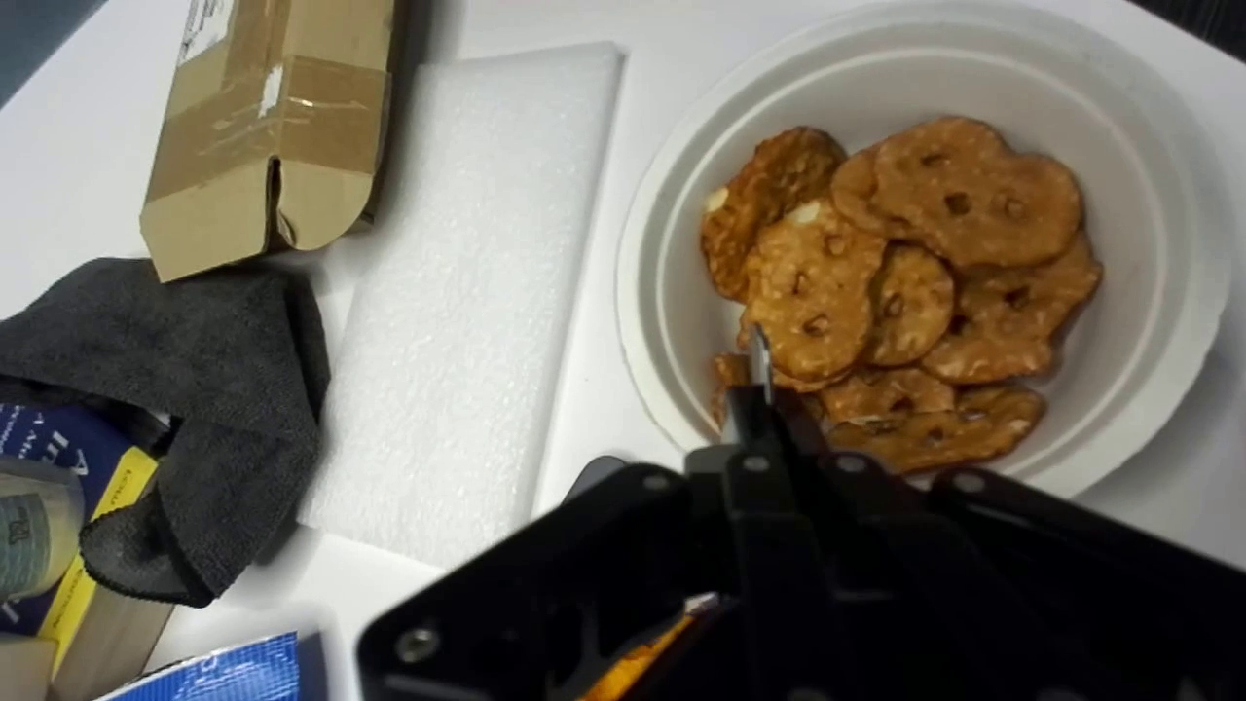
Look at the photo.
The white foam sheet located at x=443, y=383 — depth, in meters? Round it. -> 0.31 m.
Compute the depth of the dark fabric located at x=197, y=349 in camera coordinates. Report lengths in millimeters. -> 327 mm.
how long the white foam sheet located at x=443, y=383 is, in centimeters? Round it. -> 23 cm.
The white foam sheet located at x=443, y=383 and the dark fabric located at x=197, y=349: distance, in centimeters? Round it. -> 12 cm.
